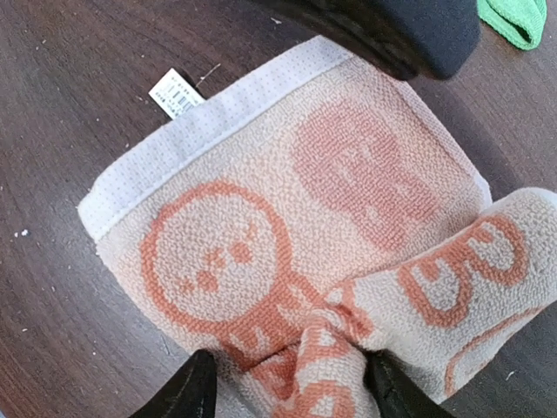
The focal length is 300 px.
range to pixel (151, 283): 89 mm
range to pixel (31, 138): 112 mm
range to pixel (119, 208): 90 mm
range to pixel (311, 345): 80 mm
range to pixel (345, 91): 103 mm
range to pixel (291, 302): 92 mm
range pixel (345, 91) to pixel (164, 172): 71 mm
